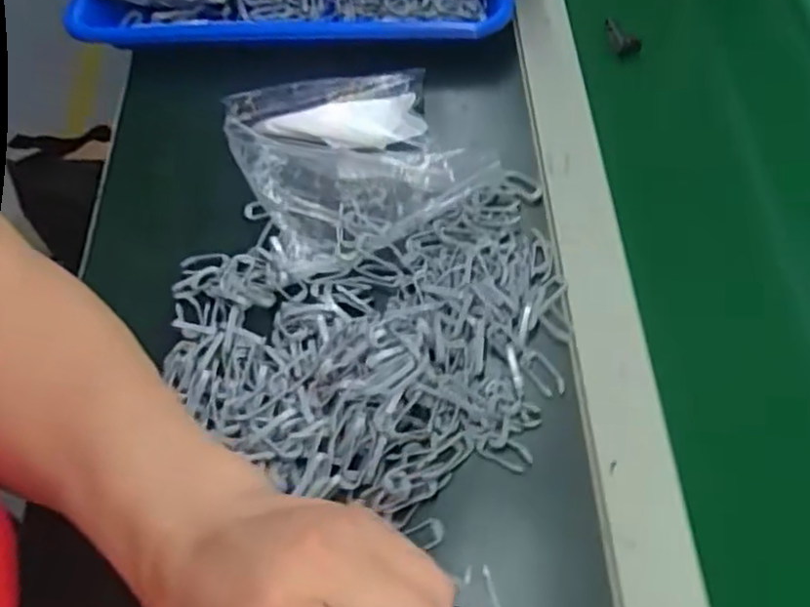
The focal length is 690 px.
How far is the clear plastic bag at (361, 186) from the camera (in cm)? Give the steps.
Endpoints: (292, 270), (497, 160)
Real size ~ 15.5 cm
Size in pixels = sqrt((497 - 292)**2 + (270 - 160)**2) = 233 px
Distance = focal length * real size / size in pixels = 690 * 15.5 / 233 = 45.9 cm
